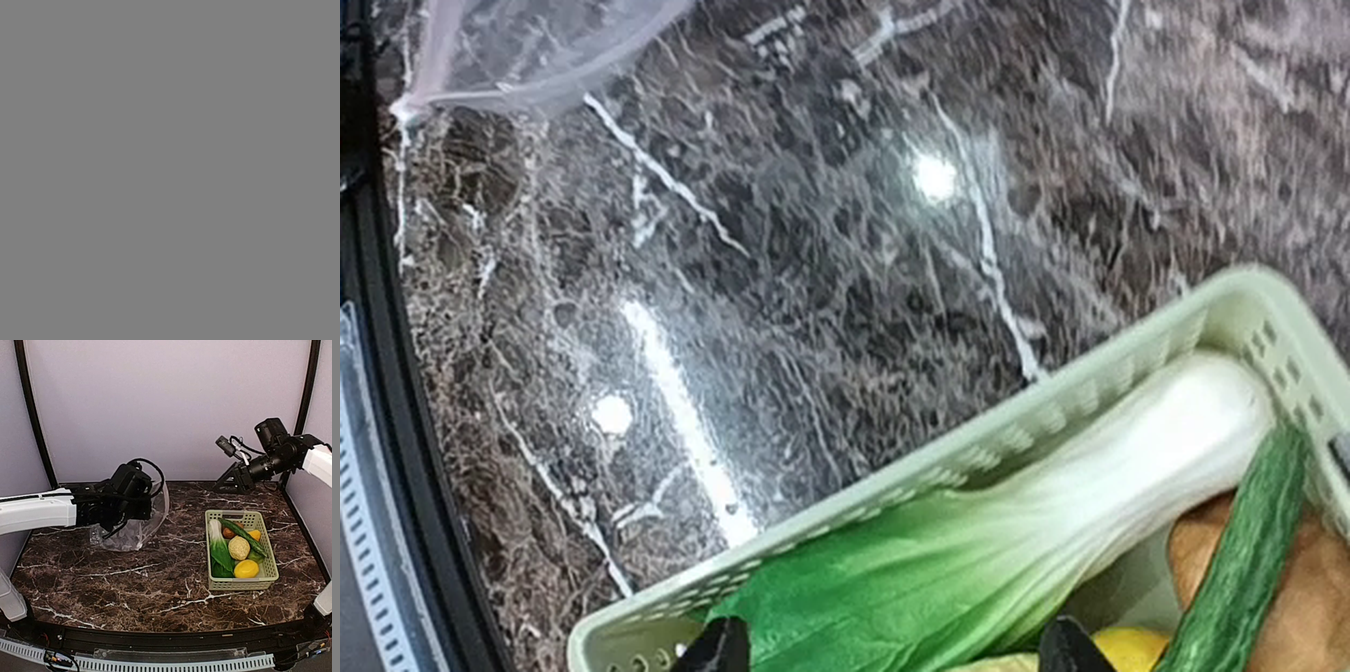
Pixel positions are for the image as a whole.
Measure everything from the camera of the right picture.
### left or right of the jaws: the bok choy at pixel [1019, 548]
Right.

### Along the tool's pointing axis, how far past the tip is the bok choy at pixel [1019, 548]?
110 mm.

